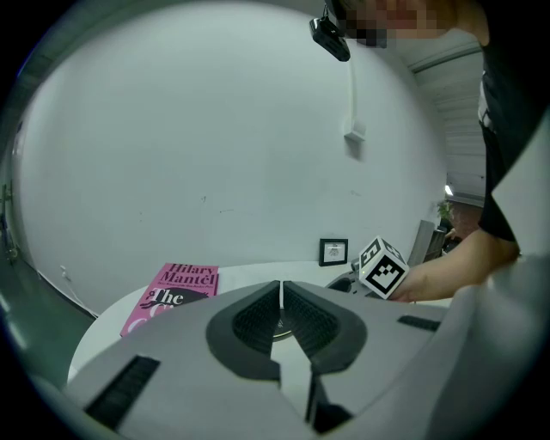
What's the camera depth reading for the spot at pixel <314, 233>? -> The spot at pixel <314, 233> sits about 50.5 centimeters away.
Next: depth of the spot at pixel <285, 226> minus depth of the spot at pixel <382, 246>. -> The spot at pixel <285, 226> is farther by 28.9 centimeters.
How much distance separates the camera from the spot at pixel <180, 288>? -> Around 23.9 centimeters.
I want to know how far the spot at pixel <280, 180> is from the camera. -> 42.8 centimeters.
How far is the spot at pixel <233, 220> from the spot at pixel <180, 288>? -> Just about 25.3 centimeters.
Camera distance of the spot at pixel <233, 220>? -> Approximately 42.1 centimeters.
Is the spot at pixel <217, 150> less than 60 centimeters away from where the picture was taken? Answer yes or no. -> Yes
